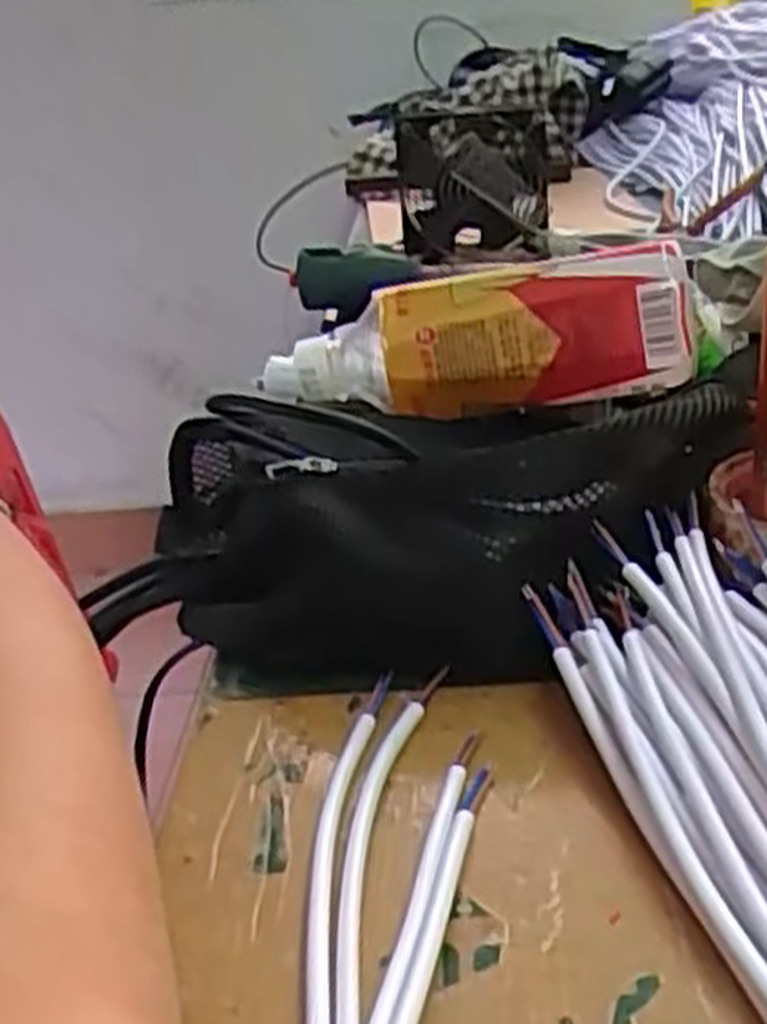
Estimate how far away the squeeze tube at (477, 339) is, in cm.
53.0
